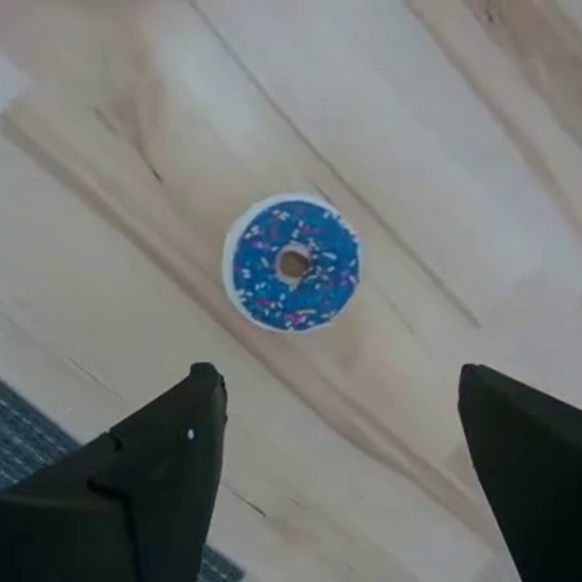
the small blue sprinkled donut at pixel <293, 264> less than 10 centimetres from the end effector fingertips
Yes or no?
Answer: Yes.
